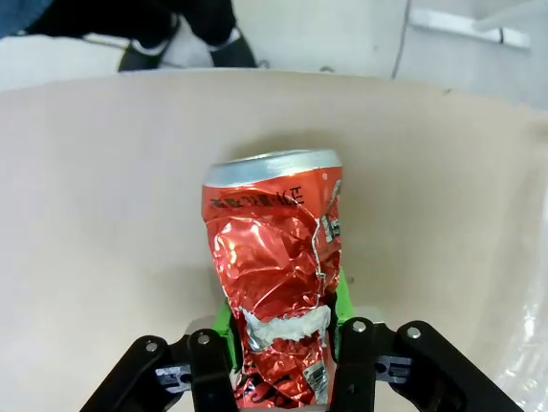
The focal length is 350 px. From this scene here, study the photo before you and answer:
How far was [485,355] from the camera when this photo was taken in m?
0.15

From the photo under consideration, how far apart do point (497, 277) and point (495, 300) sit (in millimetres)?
12

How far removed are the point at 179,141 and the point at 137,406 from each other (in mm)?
103

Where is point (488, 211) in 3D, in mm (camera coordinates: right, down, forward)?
(97, 2, 138)

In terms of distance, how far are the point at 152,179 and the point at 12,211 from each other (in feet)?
0.31

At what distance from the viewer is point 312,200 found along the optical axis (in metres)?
0.12

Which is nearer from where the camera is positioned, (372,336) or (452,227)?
(372,336)

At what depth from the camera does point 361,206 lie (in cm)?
14.9

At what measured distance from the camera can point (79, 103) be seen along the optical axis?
139mm

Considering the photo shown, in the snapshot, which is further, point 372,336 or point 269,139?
point 269,139

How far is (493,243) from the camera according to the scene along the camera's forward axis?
0.461 ft

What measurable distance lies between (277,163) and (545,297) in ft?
0.52

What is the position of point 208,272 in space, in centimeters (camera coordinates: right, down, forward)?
(-3.0, 3.1, 15.9)

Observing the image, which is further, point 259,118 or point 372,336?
point 259,118

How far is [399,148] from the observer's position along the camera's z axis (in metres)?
0.14

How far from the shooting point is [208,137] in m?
0.14

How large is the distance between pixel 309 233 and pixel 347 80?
0.07 metres

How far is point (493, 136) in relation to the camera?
0.437 ft

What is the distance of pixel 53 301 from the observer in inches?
6.49

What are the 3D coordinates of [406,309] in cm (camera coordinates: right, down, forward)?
(6.4, 4.9, 15.4)

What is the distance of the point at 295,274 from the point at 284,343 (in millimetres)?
29
